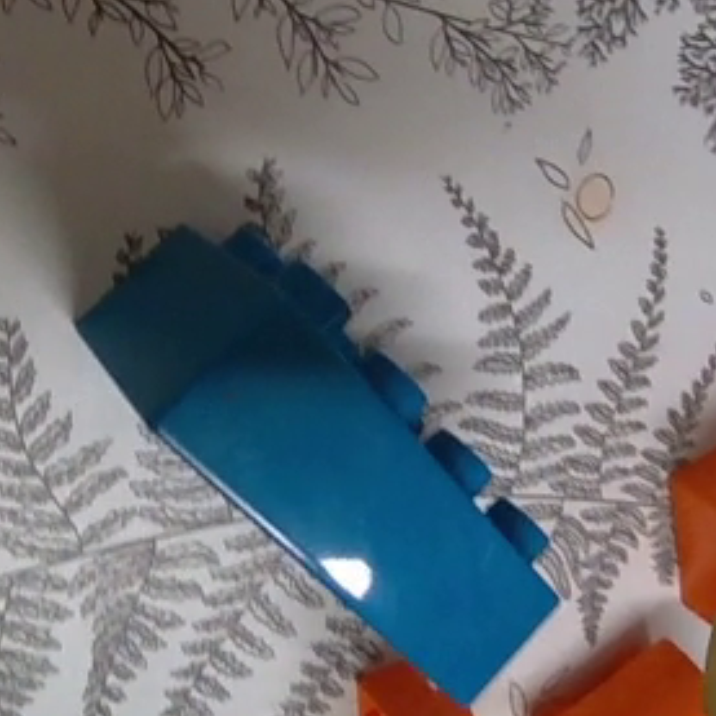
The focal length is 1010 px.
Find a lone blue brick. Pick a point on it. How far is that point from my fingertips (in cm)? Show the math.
Where the fingertips would meet: at (333, 649), depth ≈ 9.4 cm
Lone blue brick: at (319, 463), depth ≈ 10.8 cm
Forward = object depth - fingertip depth = 10.8 - 9.4 = 1.4 cm
Right of the fingertips ≈ -0.1 cm
Down from the fingertips ≈ -1.5 cm
Straight-line distance = sqrt(forward^2 + right^2 + down^2) = sqrt(1.4^2 + (-0.1)^2 + (-1.5)^2) = 2.1 cm
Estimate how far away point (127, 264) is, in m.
0.126
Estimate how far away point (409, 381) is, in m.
0.117
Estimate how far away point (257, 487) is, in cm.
10.5
